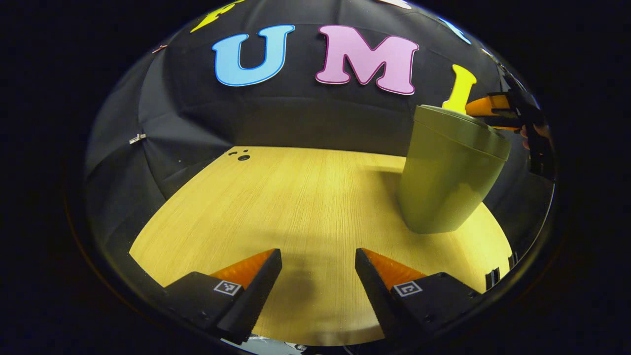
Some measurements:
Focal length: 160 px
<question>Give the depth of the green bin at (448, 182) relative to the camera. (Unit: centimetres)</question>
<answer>About 19.6 centimetres from the camera.</answer>
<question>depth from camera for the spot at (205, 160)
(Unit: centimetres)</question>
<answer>About 67.5 centimetres.</answer>
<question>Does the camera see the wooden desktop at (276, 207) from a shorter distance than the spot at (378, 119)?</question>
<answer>yes</answer>
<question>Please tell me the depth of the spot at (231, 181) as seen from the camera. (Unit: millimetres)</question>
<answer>The depth is 465 millimetres.</answer>
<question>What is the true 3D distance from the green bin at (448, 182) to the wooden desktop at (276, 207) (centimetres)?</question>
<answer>Close to 37.2 centimetres.</answer>
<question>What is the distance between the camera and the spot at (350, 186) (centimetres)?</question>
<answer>46.3 centimetres.</answer>
